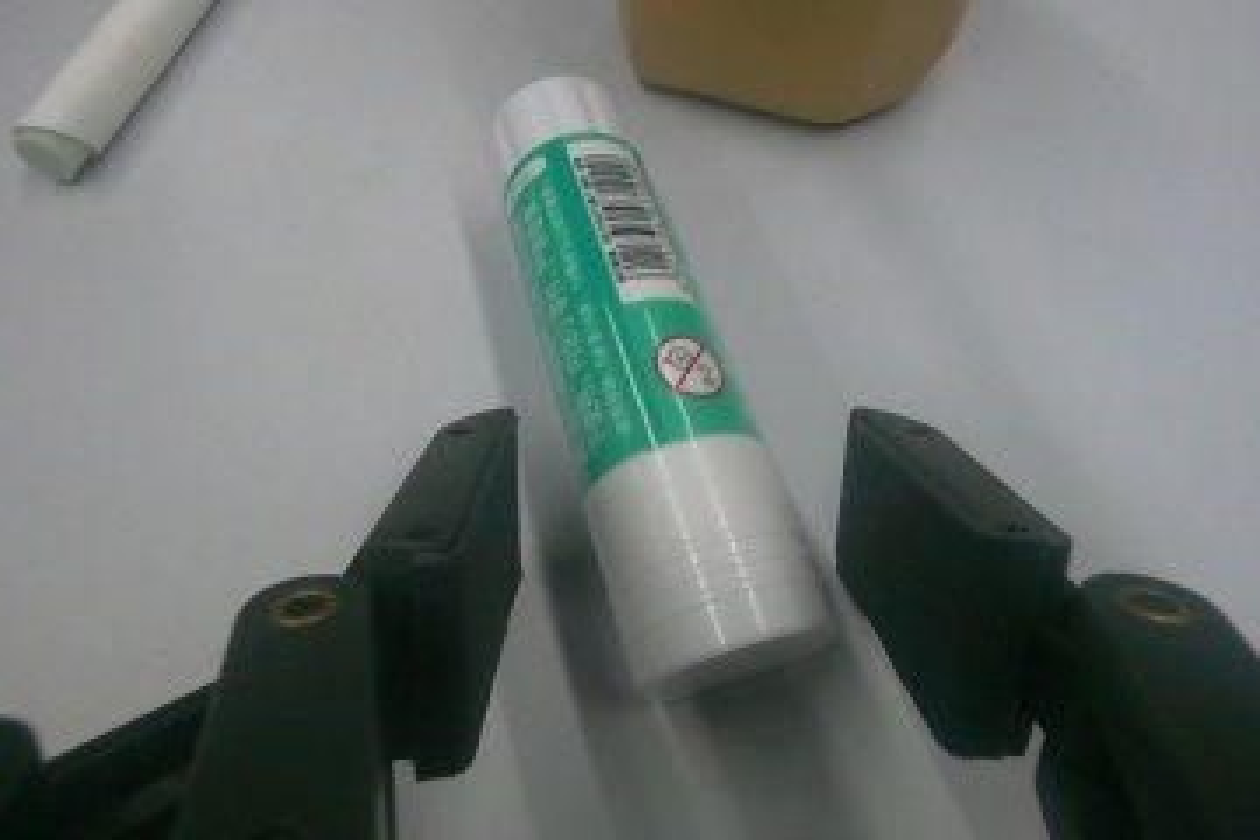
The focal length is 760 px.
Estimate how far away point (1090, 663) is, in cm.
6.1
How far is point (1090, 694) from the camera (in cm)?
6.0
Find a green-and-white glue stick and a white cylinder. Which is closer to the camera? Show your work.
Green-and-white glue stick: at (649, 351), depth ~ 10.1 cm
White cylinder: at (113, 82), depth ~ 15.2 cm
Depths: 10.1 < 15.2
Closer: green-and-white glue stick
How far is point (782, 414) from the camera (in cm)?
12.4
